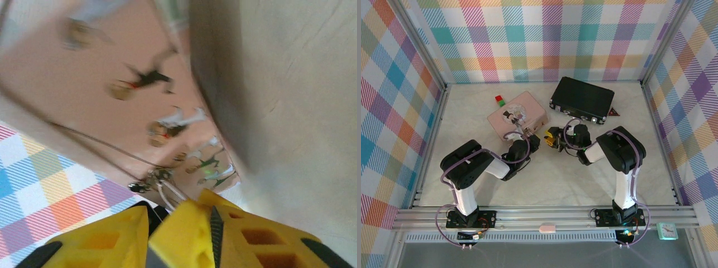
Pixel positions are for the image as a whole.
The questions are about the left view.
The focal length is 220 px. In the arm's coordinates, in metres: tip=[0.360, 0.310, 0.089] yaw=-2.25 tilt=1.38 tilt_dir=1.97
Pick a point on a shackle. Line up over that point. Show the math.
Shackle: pixel (168, 193)
Where the gripper would land: (336, 148)
Offset right in the image ≈ 0.002 m
Offset up in the image ≈ -0.088 m
Image right, in the arm's axes = (cos(yaw), sin(yaw)) = (cos(-2.25), sin(-2.25)) = (-0.628, -0.778)
Image up, in the arm's axes = (-sin(yaw), cos(yaw)) = (0.778, -0.628)
Move = offset right × image right + offset up × image up = 0.002 × (-0.628, -0.778) + (-0.088) × (0.778, -0.628) = (-0.070, 0.054) m
Target = tip + move = (0.360, 0.310) + (-0.070, 0.054) = (0.290, 0.364) m
Distance to move = √((-0.070)² + 0.054²) = 0.088 m
Already lined up (within 0.02 m)? 0.088 ≥ 0.02, so no
